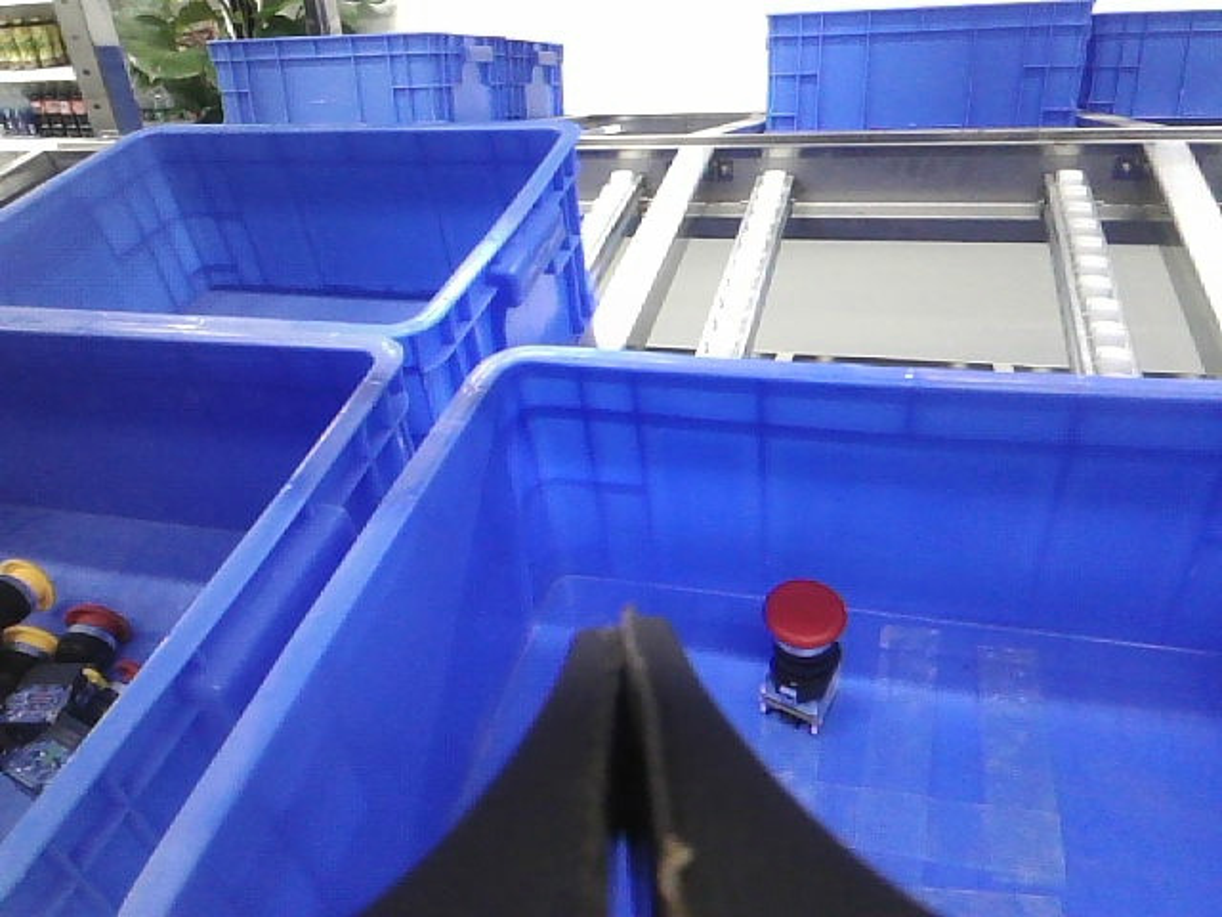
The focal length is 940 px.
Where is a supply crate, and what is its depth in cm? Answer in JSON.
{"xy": [990, 65], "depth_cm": 130.8}
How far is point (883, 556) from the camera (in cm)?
50.1
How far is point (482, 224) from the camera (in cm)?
81.8
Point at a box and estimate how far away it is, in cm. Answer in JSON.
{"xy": [193, 478], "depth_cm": 61.8}
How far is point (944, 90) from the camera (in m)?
1.34
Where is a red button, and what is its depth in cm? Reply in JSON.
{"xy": [804, 610], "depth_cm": 44.4}
